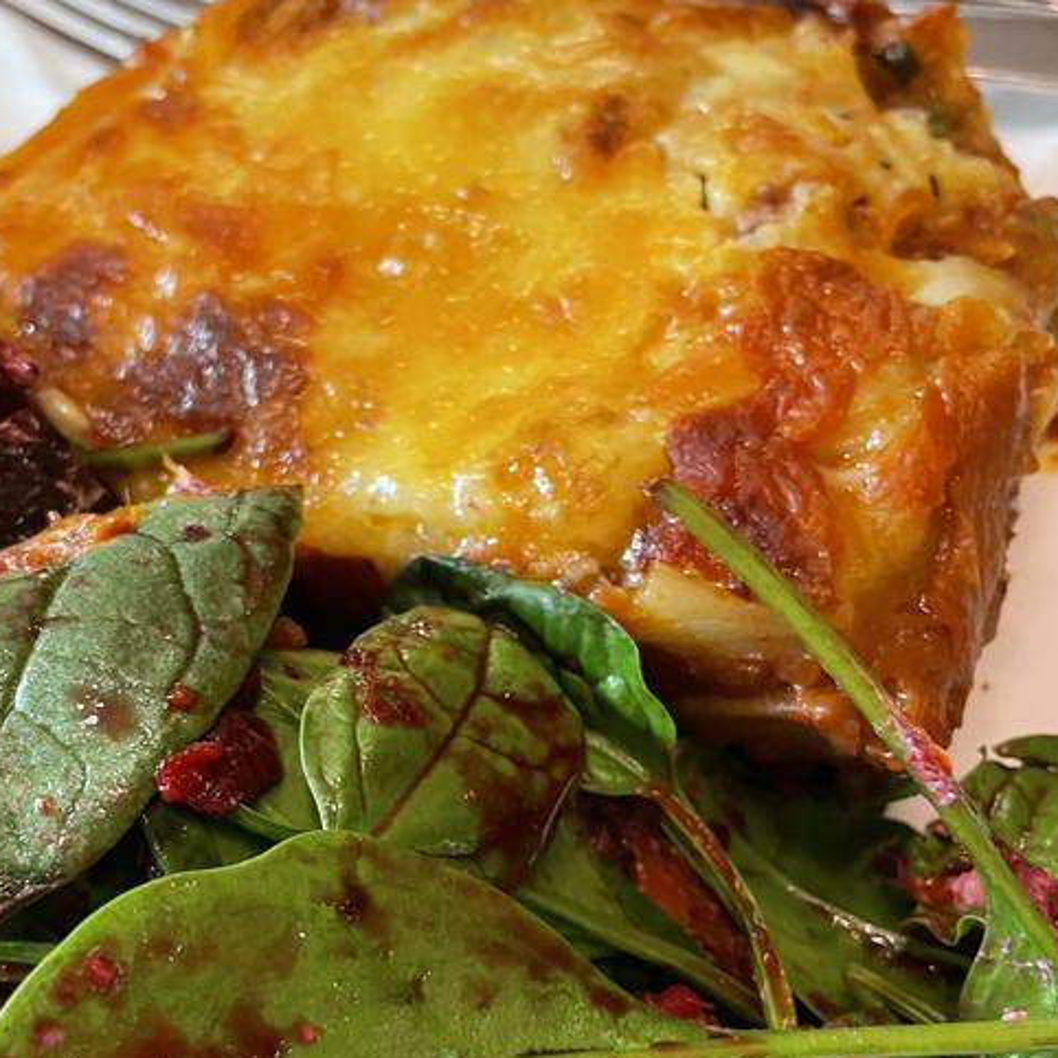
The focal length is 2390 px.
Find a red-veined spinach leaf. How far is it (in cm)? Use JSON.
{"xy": [279, 1017], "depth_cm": 17.6}
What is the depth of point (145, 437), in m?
0.226
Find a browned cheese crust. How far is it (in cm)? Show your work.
Location: (565, 290)
Opposite edges: (3, 159), (1048, 413)
Apparent span = √((1048 − 3)² + (413 − 159)²) = 1075 px
True span ≈ 10.2 cm
Depth = focal length × true span / apparent span = 2390 × 10.2 / 1075 = 22.7 cm
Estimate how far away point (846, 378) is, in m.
0.212
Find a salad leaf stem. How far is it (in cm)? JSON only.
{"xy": [872, 710], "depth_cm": 19.2}
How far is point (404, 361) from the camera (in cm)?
22.0
